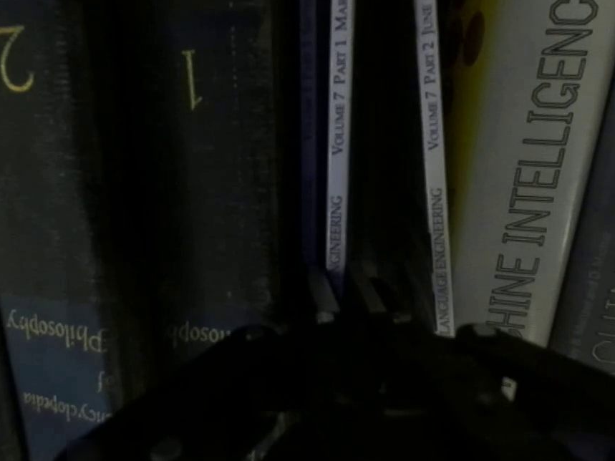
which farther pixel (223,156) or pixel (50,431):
pixel (50,431)
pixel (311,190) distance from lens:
0.147 m
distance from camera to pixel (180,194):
0.135 m
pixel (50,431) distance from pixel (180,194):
0.092 m
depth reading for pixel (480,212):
0.205 m
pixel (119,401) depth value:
0.145 m
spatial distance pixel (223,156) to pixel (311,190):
0.030 m
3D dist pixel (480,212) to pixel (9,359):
0.180 m
